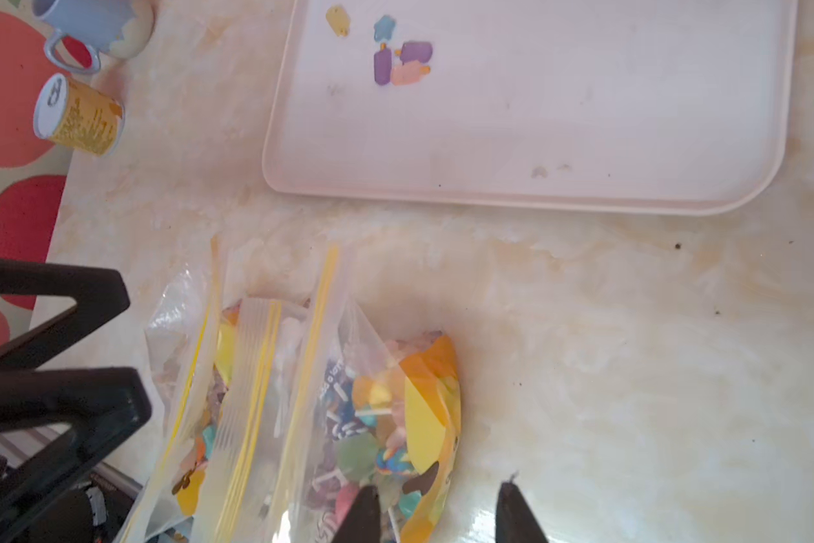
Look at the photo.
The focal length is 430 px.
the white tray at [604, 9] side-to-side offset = 0.110 metres right.
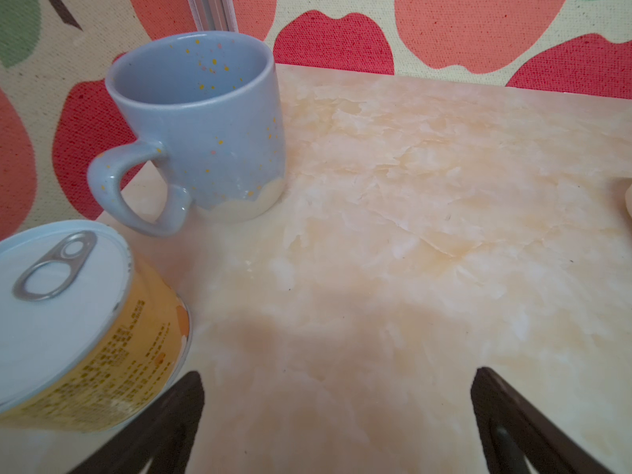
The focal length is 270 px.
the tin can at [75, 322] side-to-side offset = 0.097 metres left.
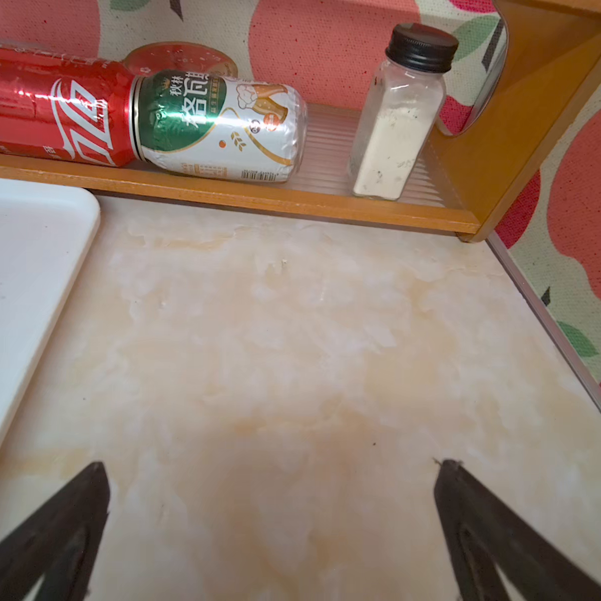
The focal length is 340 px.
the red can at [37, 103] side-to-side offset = 0.156 metres left.
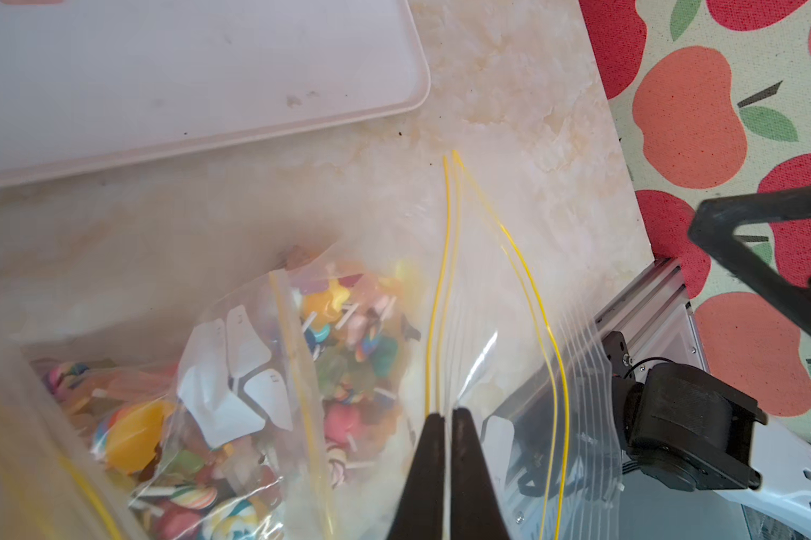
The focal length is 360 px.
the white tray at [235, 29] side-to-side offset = 0.143 metres left.
